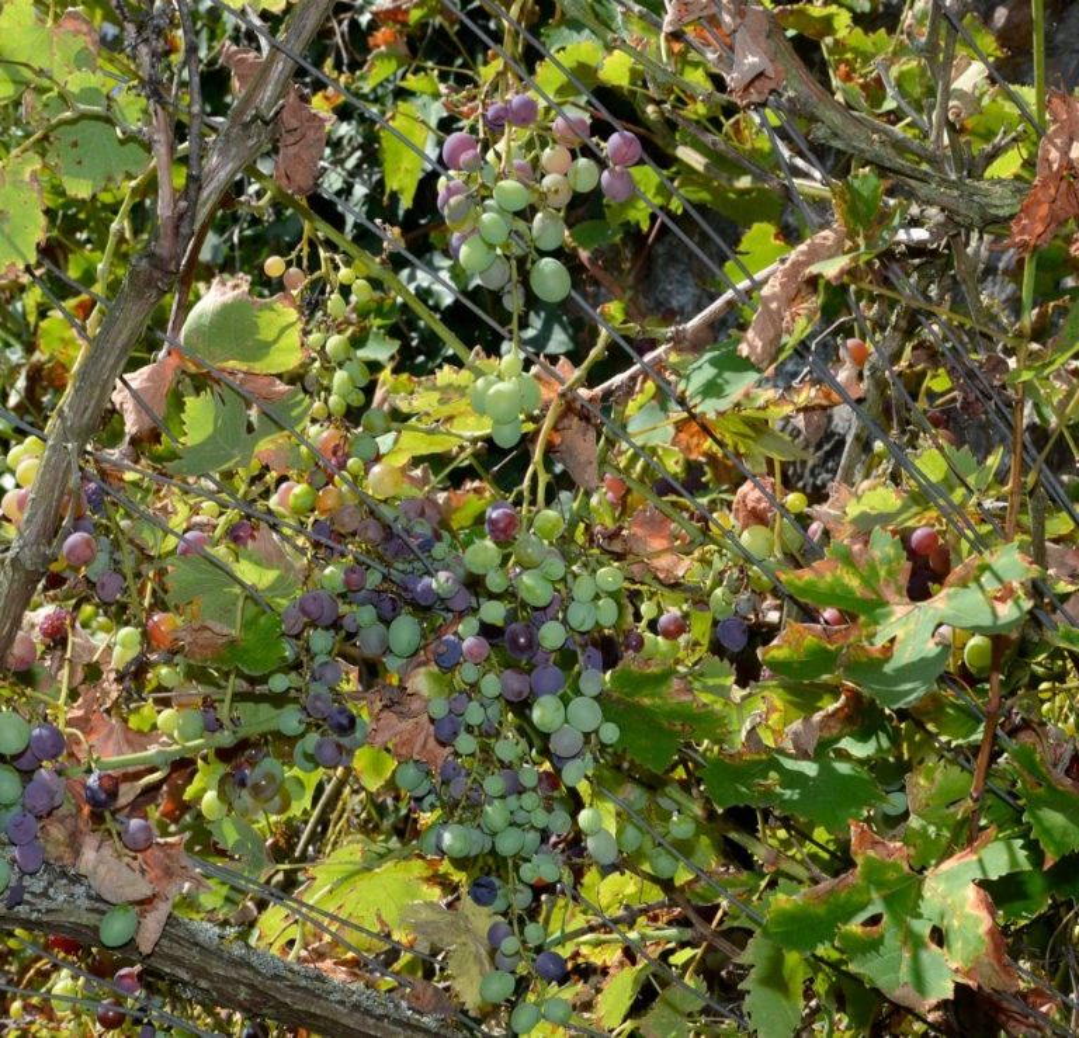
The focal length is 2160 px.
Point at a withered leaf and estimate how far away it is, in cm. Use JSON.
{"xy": [786, 295], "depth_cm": 101.7}
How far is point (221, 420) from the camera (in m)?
1.086
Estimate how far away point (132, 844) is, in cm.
99.4
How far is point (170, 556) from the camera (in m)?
1.091
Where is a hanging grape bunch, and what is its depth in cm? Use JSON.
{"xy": [523, 193], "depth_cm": 102.0}
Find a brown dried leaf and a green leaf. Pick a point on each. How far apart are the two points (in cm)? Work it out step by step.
Brown dried leaf: pixel (1051, 177), depth ≈ 96.8 cm
Green leaf: pixel (794, 785), depth ≈ 106.2 cm
Difference across the image ≈ 30.2 cm
Depth difference = 106.2 − 96.8 = 9.4 cm
Total distance = √(difference across the image² + depth difference²) = √(30.2² + 9.4²) = 31.6 cm
